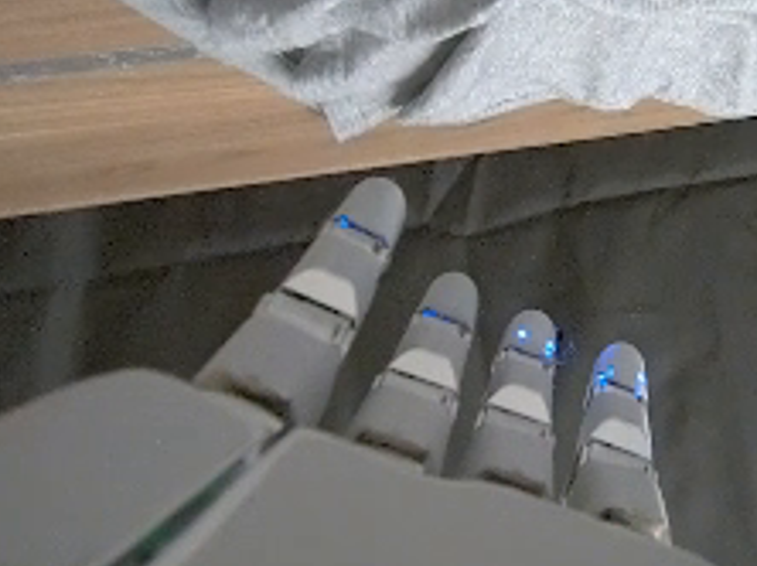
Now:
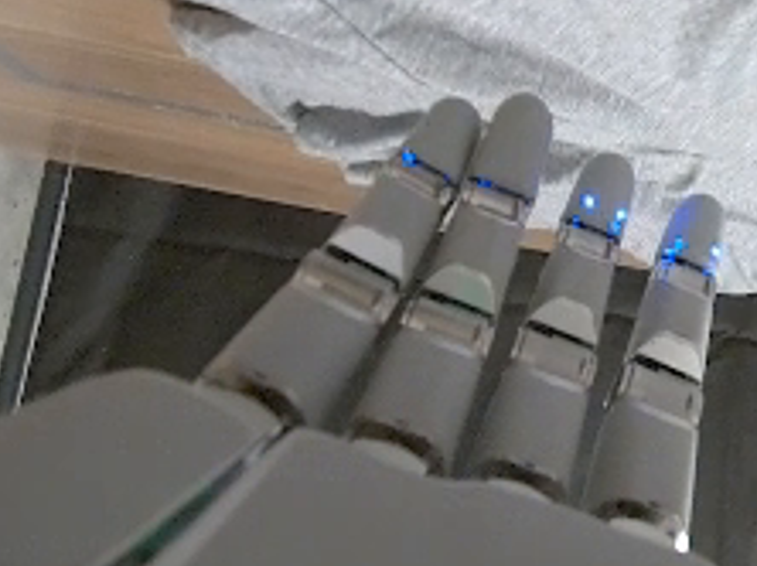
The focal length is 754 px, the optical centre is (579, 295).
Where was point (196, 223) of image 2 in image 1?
[133, 243]
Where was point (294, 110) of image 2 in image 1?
[197, 1]
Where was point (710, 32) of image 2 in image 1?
out of view
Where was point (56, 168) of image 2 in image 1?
out of view
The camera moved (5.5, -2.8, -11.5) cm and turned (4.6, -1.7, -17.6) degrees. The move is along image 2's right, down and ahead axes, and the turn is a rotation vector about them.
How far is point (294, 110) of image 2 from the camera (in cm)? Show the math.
Match in image 1: (197, 1)
Lens distortion: small, but non-square pixels can throw off triangulation
Depth by eye ~ 43.4 cm
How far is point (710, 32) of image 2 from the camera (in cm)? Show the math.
Match in image 1: out of view, so can't triangulate
Depth by eye ~ 27.9 cm
